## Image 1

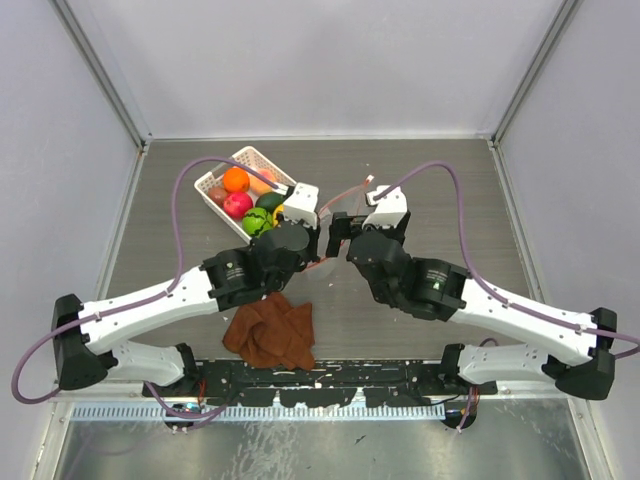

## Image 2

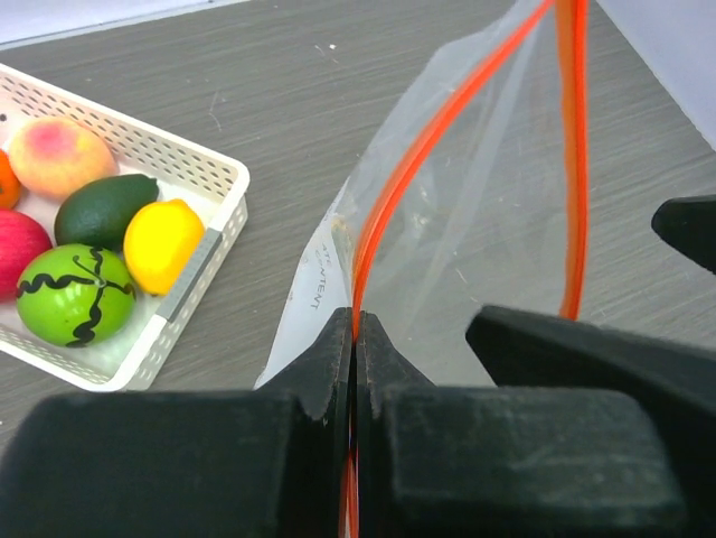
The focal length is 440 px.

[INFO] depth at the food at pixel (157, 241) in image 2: 14.3 inches
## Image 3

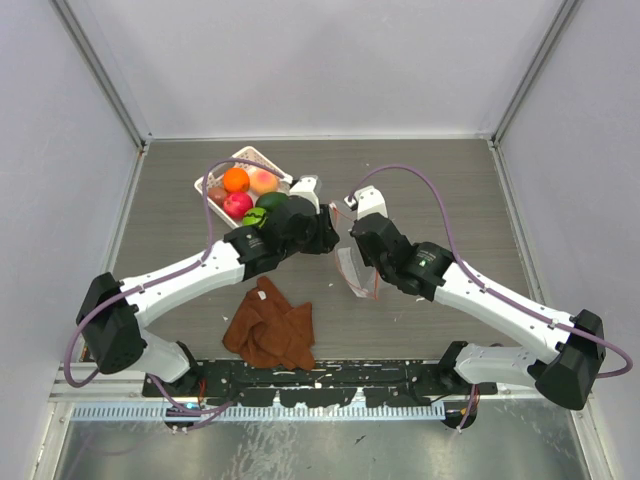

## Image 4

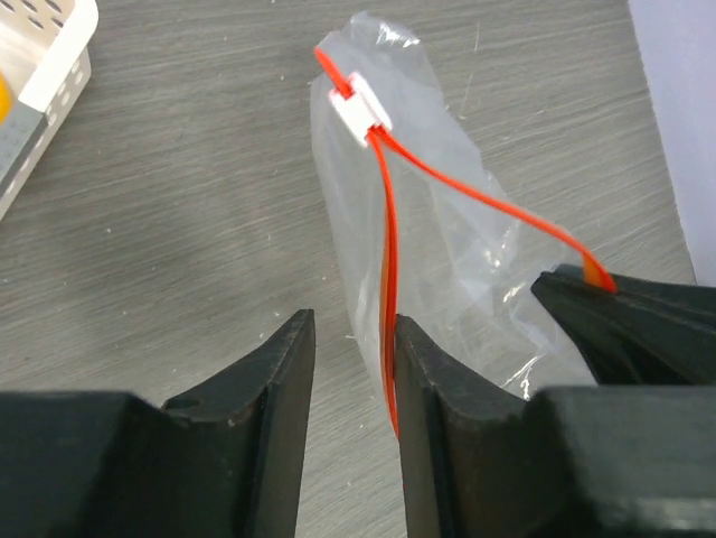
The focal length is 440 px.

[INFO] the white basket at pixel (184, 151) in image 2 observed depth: 14.9 inches
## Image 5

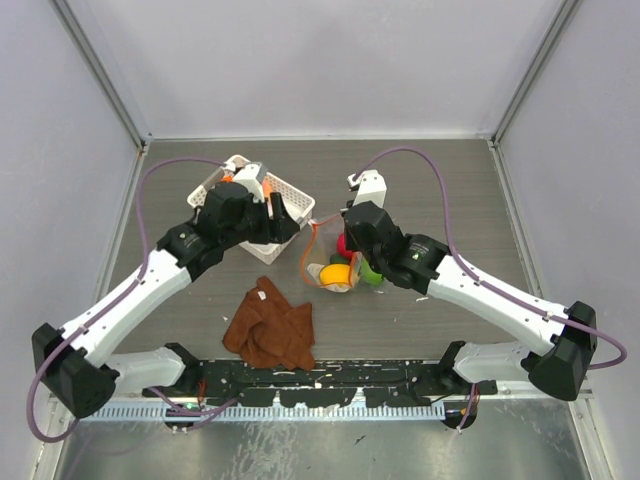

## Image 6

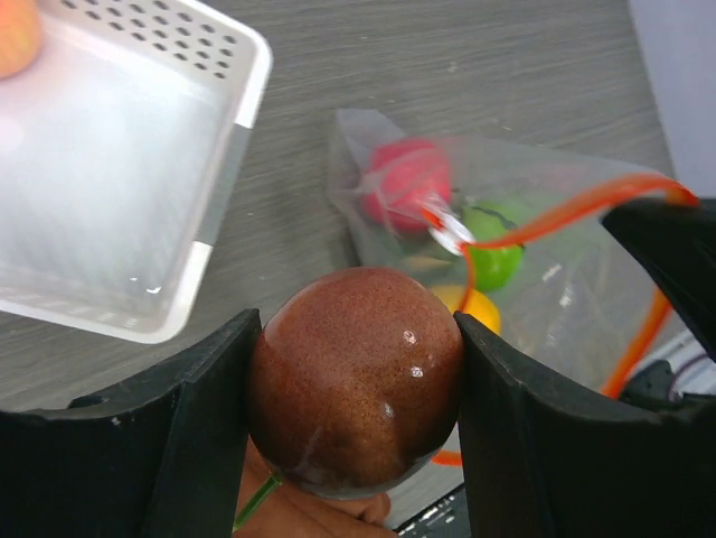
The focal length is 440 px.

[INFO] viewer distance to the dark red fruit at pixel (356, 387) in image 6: 3.9 inches
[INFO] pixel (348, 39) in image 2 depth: 21.6 inches
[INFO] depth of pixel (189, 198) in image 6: 13.3 inches
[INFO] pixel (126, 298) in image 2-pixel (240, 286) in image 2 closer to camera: Pixel (126, 298) in image 2
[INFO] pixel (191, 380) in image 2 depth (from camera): 15.1 inches
